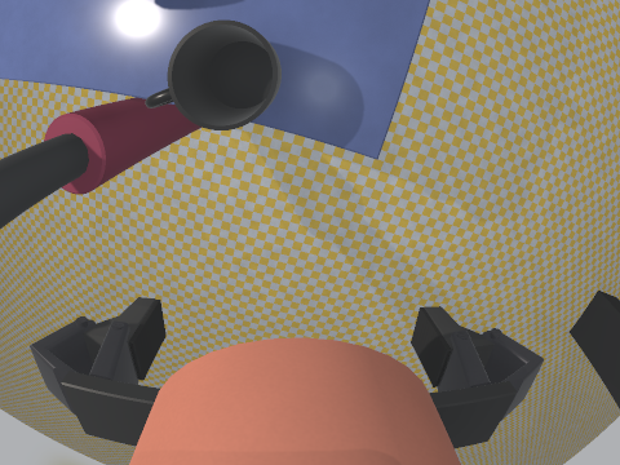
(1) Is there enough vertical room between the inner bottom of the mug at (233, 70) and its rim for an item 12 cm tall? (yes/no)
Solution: No
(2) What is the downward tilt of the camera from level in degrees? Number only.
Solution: 64
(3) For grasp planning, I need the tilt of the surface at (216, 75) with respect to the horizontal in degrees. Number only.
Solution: 0
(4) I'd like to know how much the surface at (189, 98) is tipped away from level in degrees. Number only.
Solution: 88
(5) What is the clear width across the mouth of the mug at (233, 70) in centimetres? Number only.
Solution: 7
